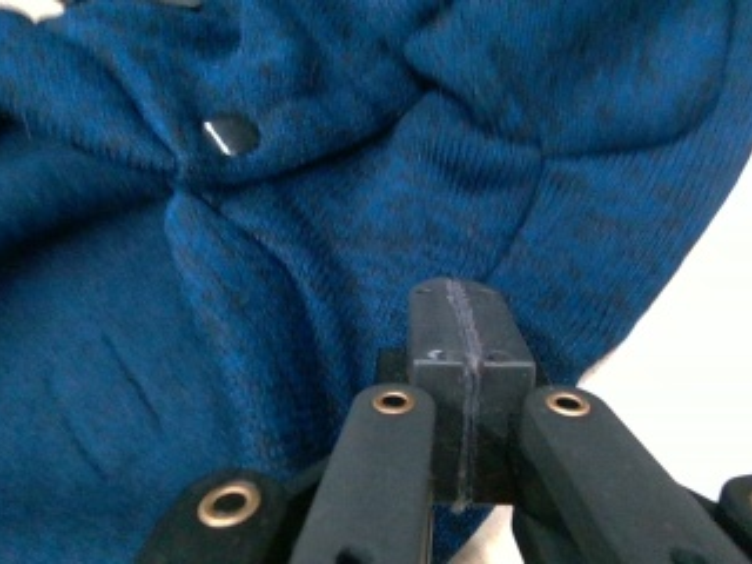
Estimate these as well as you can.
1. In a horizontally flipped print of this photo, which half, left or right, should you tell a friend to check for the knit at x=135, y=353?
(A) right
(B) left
A
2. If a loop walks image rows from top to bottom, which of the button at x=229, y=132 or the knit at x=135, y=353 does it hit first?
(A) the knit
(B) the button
B
